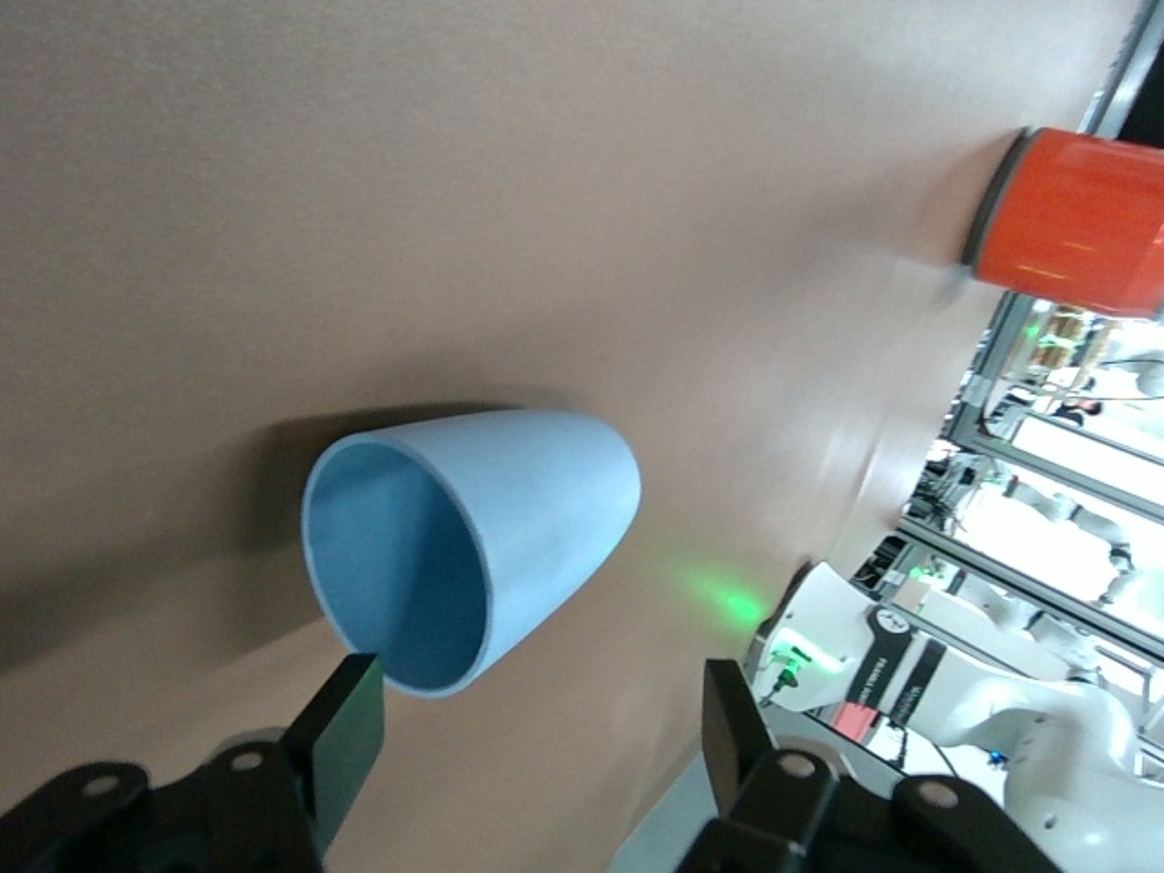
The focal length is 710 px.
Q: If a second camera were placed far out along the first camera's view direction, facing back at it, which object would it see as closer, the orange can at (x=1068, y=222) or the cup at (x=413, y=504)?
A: the orange can
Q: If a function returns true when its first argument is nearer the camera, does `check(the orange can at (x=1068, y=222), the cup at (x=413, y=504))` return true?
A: no
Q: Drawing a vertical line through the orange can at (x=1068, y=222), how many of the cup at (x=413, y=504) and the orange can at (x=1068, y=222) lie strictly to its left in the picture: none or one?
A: one
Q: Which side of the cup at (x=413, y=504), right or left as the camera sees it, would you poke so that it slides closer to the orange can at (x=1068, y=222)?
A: left
